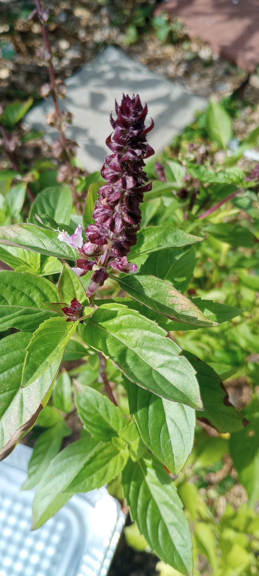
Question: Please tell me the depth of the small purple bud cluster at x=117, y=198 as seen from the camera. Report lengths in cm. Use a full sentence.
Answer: Looking through the camera, the small purple bud cluster at x=117, y=198 is about 13.1 cm away.

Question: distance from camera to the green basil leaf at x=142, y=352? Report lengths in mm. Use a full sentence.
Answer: Looking through the camera, the green basil leaf at x=142, y=352 is about 133 mm away.

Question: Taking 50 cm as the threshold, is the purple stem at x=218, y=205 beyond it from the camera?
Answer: no

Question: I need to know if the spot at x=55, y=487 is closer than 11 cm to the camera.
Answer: no

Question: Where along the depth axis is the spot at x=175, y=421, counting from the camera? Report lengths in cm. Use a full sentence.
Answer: Relative to the camera, the spot at x=175, y=421 sits at a depth of 14.6 cm.

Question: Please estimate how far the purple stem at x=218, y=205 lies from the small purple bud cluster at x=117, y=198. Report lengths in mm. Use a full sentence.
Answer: The distance from the purple stem at x=218, y=205 to the small purple bud cluster at x=117, y=198 is 109 mm.

